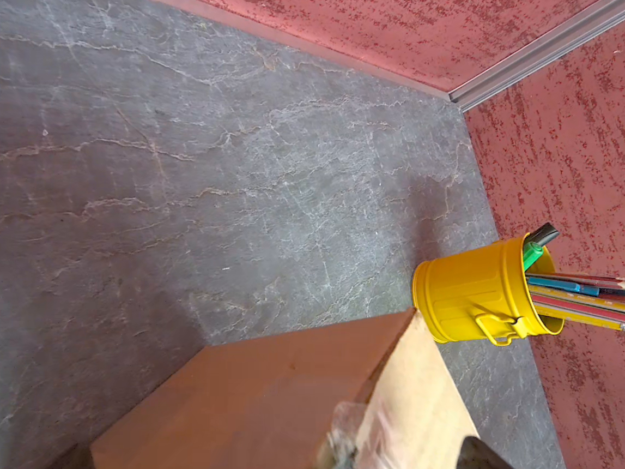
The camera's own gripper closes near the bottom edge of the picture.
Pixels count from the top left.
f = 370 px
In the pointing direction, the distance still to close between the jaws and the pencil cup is 0.247 m.
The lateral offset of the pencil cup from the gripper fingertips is 0.198 m right.
